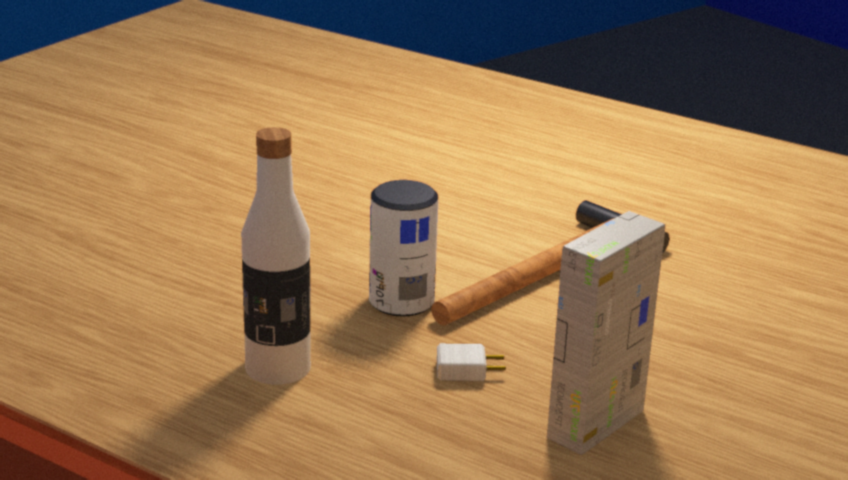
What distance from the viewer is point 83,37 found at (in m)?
2.117

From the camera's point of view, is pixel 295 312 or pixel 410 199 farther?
pixel 410 199

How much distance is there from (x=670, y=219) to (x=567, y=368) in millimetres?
492

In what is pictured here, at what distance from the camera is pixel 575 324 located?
1.133 meters

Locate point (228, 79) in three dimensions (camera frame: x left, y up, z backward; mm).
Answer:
(275, 226, -1971)

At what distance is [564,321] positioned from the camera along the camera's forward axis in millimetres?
1140

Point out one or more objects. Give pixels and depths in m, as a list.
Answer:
- can (403, 247): 1.341 m
- box (604, 330): 1.136 m

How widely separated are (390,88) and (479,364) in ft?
2.525

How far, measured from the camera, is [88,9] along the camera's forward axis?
3.626 m

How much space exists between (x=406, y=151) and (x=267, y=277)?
57.3 cm

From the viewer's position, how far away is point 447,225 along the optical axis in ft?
5.146

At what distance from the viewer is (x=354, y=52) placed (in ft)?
6.866

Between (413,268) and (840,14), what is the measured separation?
152.58 inches

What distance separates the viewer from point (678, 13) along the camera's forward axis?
519.2cm

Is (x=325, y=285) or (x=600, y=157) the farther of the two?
(x=600, y=157)

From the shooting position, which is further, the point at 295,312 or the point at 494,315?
the point at 494,315

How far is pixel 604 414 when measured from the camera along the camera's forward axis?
1.184 m

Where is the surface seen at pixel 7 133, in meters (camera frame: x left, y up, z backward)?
(0.527, 0.135, -1.770)
